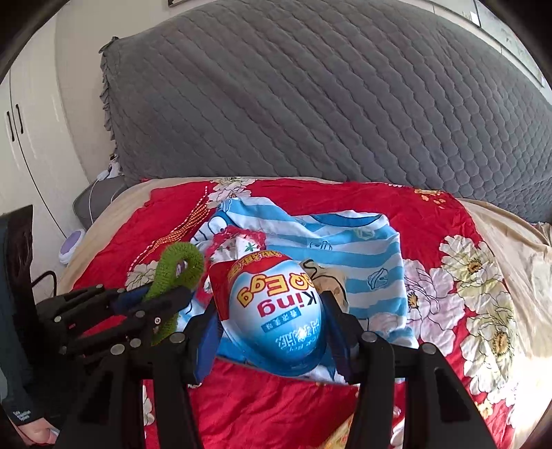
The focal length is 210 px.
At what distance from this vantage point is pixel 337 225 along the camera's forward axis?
29.4 cm

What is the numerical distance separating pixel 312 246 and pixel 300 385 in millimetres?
203

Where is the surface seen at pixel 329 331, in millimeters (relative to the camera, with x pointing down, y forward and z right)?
(42, 91, 26)

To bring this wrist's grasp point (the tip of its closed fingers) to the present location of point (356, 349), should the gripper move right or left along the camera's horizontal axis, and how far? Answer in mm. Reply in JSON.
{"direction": "right", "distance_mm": 30}

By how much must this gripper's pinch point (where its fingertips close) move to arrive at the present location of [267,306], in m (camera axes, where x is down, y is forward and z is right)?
(-0.011, -0.049, -0.004)

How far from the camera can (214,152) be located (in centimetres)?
53.9

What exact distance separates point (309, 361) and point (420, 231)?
1.139ft

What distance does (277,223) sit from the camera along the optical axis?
31.6 centimetres

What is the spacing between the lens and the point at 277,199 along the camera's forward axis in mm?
427

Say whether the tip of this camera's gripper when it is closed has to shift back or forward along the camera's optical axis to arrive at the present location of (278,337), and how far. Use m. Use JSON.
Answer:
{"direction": "back", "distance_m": 0.053}

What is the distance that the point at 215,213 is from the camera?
340 mm

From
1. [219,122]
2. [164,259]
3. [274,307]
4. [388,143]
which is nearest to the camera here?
[274,307]

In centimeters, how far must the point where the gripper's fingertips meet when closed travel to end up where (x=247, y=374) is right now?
15.1

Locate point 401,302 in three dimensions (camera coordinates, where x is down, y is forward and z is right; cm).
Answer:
(6.7, 19.7, 13.9)

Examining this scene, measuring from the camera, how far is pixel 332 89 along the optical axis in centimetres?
38.9

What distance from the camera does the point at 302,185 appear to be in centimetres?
45.4

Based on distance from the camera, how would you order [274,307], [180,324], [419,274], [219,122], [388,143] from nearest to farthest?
[274,307]
[180,324]
[419,274]
[388,143]
[219,122]

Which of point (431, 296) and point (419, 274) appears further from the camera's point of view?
point (419, 274)

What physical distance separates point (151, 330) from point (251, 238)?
174 mm

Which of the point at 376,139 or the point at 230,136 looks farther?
the point at 230,136

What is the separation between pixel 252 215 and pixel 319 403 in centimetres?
28.1

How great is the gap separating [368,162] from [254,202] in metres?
0.340

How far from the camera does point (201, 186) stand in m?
0.487

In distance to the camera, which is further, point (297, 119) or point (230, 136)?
point (230, 136)

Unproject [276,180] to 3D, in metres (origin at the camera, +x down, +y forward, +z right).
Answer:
(-0.139, 0.474, 0.004)

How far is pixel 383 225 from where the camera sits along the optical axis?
265mm

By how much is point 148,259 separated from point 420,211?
524 millimetres
